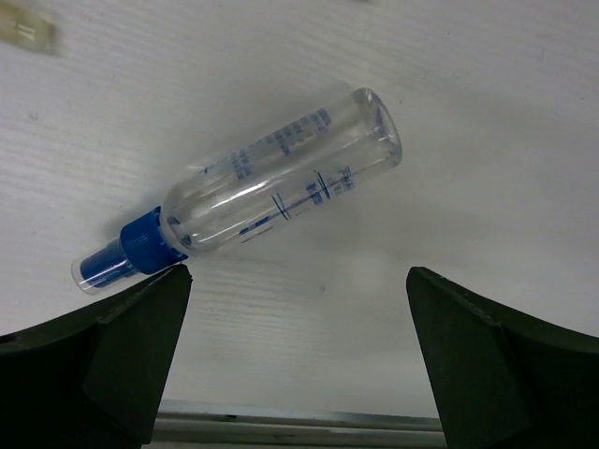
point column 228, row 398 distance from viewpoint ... 0.214 m
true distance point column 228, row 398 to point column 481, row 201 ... 0.175 m
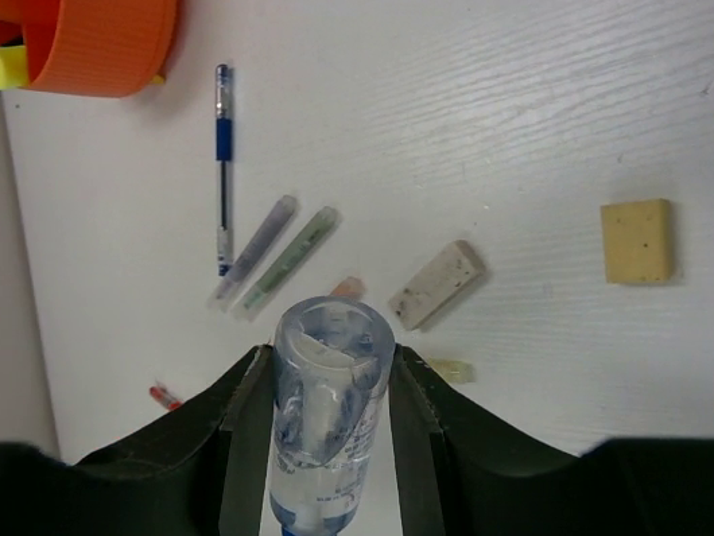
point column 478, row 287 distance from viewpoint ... 0.268 m
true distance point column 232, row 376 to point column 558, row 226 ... 0.178 m
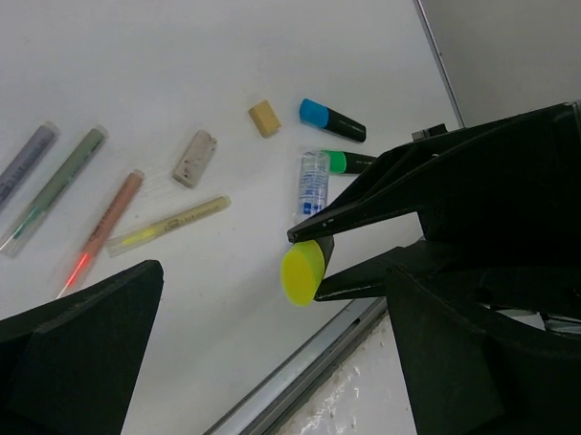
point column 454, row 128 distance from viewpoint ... 0.662 m
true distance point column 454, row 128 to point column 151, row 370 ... 0.610 m
